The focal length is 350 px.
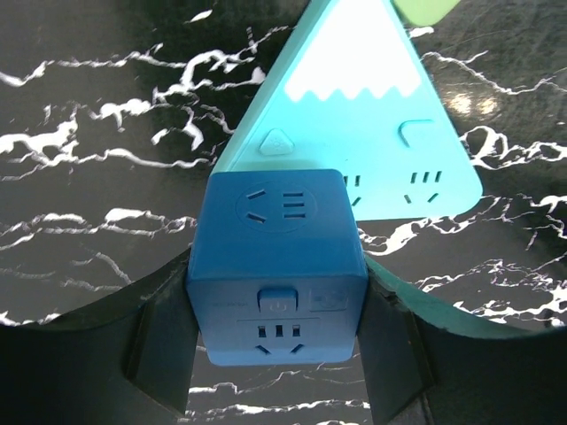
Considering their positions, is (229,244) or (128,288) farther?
(229,244)

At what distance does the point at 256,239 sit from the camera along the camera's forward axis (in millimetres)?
121

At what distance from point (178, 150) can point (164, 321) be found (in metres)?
0.135

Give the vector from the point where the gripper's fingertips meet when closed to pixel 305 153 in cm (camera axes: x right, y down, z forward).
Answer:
(1.2, -4.9, 1.5)

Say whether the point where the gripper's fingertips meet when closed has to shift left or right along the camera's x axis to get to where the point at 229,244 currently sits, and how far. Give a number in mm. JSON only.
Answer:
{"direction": "left", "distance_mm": 17}

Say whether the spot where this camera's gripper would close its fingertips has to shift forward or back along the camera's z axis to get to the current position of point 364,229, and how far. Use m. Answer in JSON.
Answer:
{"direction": "forward", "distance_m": 0.086}

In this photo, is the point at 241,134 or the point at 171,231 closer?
the point at 241,134

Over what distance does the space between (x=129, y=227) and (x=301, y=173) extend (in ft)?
0.491

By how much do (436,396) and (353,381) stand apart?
28.3 cm

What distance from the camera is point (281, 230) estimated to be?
12.2cm

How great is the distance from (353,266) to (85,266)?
220 mm

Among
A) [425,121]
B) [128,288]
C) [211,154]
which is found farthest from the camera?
[211,154]

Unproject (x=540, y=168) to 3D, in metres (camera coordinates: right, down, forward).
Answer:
(0.159, -0.029, 0.213)

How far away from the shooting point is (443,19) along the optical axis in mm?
171

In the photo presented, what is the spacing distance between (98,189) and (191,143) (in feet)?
0.234

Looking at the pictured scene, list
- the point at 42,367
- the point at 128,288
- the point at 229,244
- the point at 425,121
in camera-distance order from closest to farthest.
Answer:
the point at 42,367
the point at 128,288
the point at 229,244
the point at 425,121

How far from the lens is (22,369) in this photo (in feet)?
0.155

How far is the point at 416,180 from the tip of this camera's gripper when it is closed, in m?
0.084

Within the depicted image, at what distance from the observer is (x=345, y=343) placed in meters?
0.135

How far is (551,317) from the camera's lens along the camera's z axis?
11.08 inches

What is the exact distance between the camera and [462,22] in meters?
0.172

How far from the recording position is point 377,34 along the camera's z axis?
0.133 m

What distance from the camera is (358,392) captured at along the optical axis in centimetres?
33.4

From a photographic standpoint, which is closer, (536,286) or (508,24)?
(508,24)

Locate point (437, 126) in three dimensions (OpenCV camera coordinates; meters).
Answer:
(0.070, -0.041, 0.158)

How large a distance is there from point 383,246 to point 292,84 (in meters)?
0.141

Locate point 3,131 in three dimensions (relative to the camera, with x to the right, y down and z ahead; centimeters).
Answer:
(-16.5, -5.0, 20.1)
